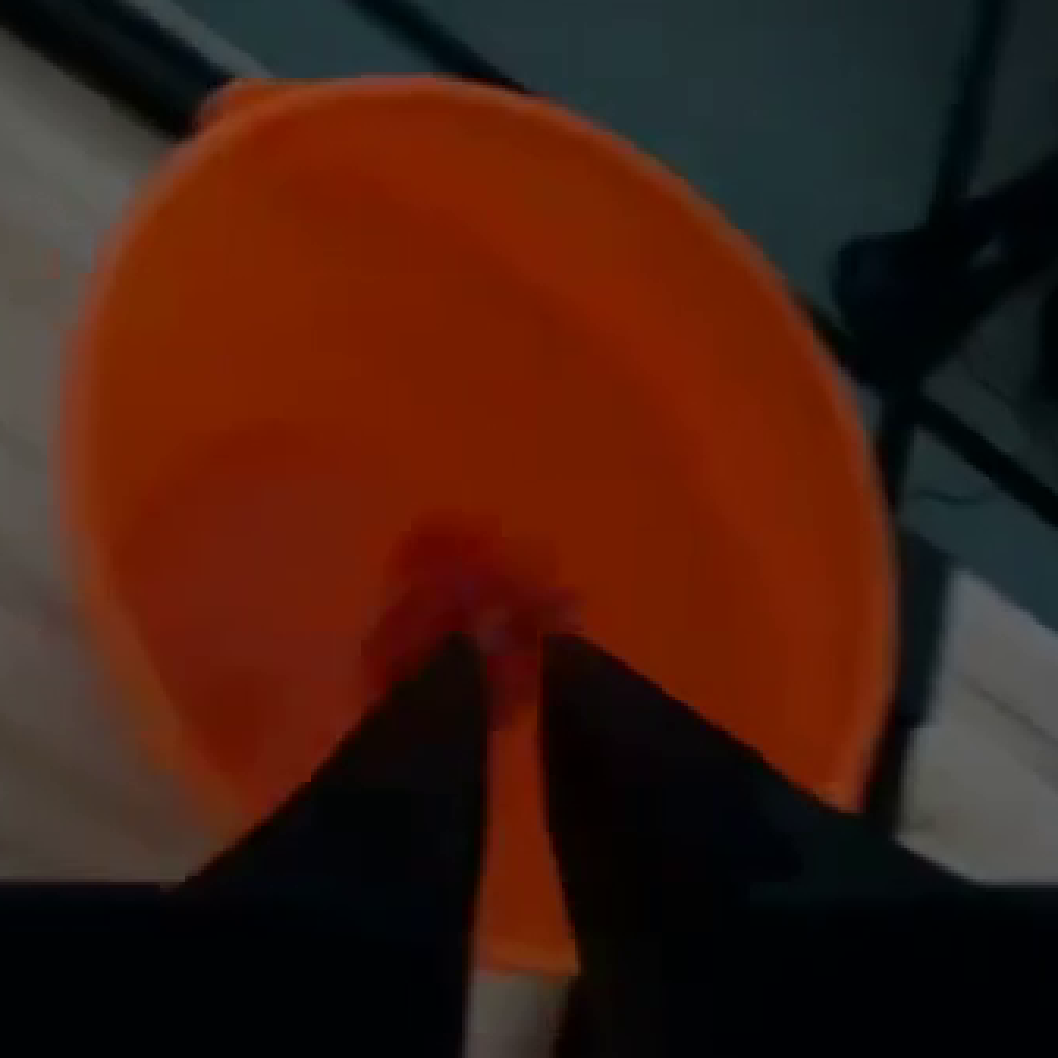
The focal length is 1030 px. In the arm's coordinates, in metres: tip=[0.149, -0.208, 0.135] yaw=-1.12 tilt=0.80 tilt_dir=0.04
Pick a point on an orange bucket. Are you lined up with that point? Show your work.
Orange bucket: pixel (434, 321)
Spot straight below the gripper: (229, 786)
Gap right in the image ~ 0.024 m
Gap up in the image ~ 0.093 m
Image right, in the arm's axes = (cos(yaw), sin(yaw)) = (cos(-1.12), sin(-1.12)) = (0.436, -0.900)
Image up, in the arm's axes = (-sin(yaw), cos(yaw)) = (0.900, 0.436)
Move = gap right * image right + gap up * image up = 0.024 * (0.436, -0.900) + 0.093 * (0.900, 0.436) = (0.094, 0.019) m
Goal = tip + move = (0.149, -0.208) + (0.094, 0.019) = (0.243, -0.189) m
Length of the move = sqrt(0.094**2 + 0.019**2) = 0.096 m
Lined up (within 0.02 m)? 0.096 >= 0.02, so no
